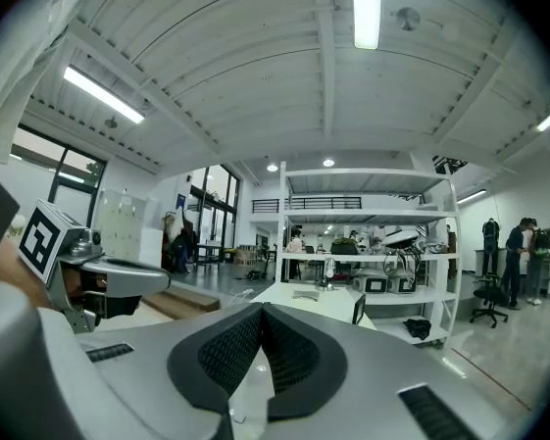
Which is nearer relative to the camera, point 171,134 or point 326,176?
point 326,176

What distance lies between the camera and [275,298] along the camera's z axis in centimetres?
82.7

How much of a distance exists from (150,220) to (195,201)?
6.746ft

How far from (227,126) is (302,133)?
1.17 meters

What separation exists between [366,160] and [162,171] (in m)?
5.85

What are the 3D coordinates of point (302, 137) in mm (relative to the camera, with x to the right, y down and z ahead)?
(442, -1296, 2177)

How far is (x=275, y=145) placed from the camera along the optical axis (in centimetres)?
228.5

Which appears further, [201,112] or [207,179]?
[207,179]

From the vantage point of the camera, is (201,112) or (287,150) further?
(287,150)

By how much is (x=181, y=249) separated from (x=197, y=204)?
209.9cm

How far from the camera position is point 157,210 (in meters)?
2.95

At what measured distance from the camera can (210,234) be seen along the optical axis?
5338 mm

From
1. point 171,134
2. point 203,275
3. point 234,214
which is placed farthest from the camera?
point 234,214

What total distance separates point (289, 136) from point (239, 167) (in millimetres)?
4572

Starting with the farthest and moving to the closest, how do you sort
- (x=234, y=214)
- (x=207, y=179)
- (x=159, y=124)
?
(x=234, y=214), (x=207, y=179), (x=159, y=124)

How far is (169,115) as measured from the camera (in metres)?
1.46

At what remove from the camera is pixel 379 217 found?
137.8cm

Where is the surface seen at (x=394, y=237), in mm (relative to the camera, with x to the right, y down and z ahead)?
(1153, 156, 1221)

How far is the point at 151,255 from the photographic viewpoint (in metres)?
2.43

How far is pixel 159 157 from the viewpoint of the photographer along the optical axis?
2.62 m

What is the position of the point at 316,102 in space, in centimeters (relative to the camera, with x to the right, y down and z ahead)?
(54.8, -151.9, 162.6)

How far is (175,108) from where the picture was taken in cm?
146.7

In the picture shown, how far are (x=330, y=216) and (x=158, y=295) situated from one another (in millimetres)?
2881
